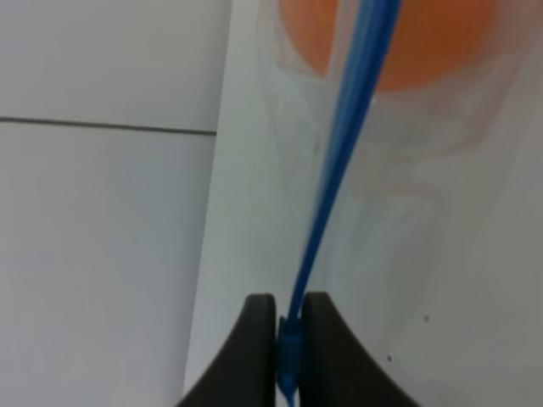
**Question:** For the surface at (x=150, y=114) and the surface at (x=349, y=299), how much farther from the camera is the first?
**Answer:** 90 mm farther.

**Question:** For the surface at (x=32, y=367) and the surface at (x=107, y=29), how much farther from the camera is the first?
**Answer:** 62 mm farther.

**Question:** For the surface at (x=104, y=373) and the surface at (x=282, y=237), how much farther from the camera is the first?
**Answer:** 92 mm farther.

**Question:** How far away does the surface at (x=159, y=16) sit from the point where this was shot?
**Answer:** It's about 317 mm away.

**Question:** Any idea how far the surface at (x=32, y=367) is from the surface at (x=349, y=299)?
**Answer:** They're about 254 mm apart.

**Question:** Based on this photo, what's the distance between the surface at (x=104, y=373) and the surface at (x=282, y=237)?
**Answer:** About 195 mm apart.

